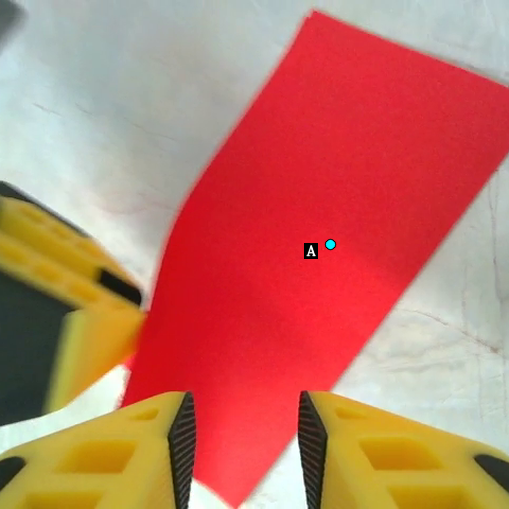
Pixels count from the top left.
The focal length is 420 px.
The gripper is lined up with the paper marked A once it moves three centimetres right and one centimetre up.
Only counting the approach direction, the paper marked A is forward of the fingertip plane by eight centimetres.
